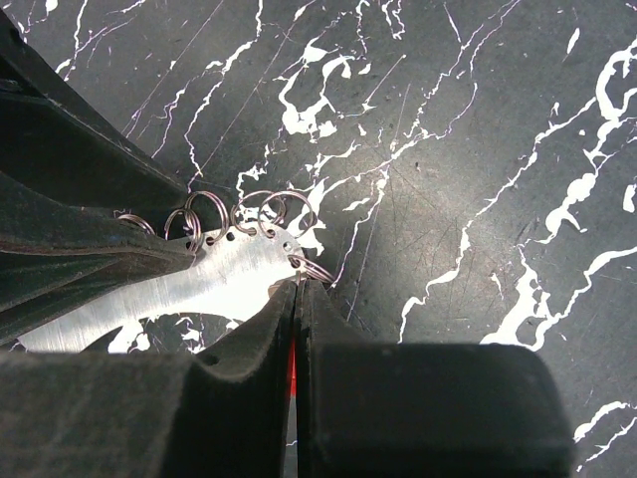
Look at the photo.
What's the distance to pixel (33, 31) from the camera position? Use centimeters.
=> 18.8cm
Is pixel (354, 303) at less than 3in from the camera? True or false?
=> False
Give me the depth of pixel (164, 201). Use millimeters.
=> 171mm
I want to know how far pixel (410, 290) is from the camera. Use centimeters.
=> 17.2cm
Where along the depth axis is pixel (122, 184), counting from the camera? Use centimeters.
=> 15.2cm
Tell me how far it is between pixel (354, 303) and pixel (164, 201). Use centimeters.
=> 9.5cm
